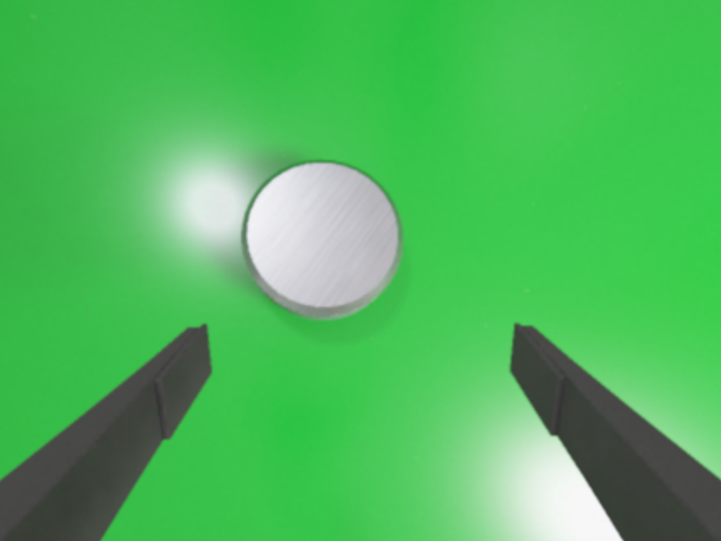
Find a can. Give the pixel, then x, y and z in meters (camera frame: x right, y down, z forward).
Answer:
[322,238], at (-0.019, -0.017, 0.228)

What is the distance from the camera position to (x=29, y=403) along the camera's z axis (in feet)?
0.757

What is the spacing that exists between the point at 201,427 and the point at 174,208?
123 mm

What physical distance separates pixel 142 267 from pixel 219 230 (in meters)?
0.046

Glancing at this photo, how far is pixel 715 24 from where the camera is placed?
0.331 metres

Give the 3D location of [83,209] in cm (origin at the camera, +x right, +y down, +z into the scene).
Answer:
(-15.5, -3.4, 25.2)

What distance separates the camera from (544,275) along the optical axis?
27.5 cm

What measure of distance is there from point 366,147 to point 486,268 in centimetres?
10.7

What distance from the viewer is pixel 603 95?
0.307 metres

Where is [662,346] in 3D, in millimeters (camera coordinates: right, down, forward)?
(190, 47, 275)

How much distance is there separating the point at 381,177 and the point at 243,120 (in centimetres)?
9.2

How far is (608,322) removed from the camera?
274mm

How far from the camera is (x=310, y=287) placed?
223 mm

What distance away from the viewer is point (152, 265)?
0.822 feet

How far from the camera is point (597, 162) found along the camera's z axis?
0.296 meters
